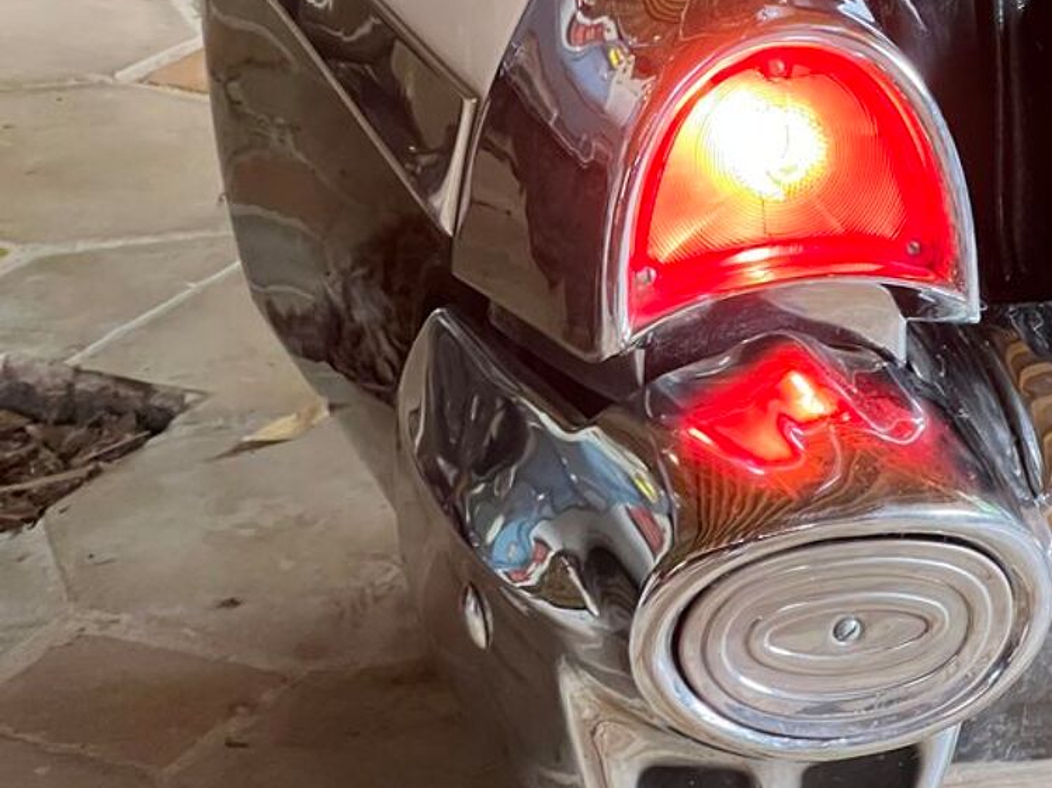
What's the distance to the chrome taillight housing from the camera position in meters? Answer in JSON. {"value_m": 1.55}
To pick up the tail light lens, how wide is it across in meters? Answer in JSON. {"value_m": 0.13}
